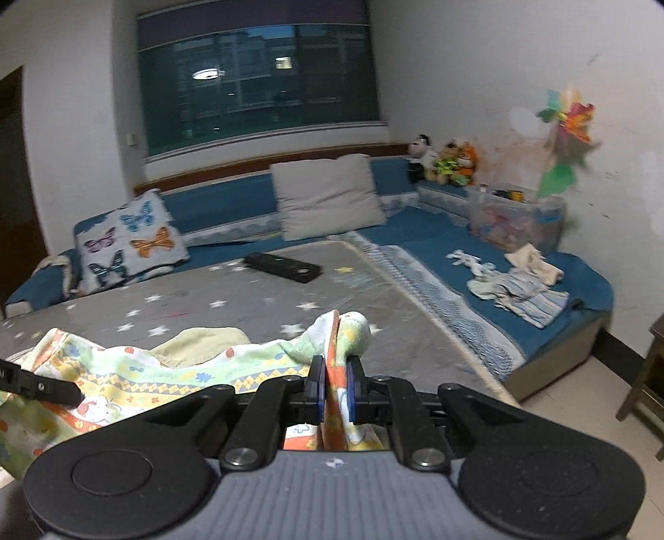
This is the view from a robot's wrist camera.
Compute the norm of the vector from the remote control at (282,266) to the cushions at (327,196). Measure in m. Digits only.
1.32

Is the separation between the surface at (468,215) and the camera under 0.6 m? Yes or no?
no

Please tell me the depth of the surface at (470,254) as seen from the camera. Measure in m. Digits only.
1.20

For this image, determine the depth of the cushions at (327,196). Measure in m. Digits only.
1.75

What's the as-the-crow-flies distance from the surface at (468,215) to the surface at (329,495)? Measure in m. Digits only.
1.63

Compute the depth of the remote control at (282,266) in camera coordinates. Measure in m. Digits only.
0.50

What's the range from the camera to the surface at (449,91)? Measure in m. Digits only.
1.64

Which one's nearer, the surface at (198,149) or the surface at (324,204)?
surface at (324,204)

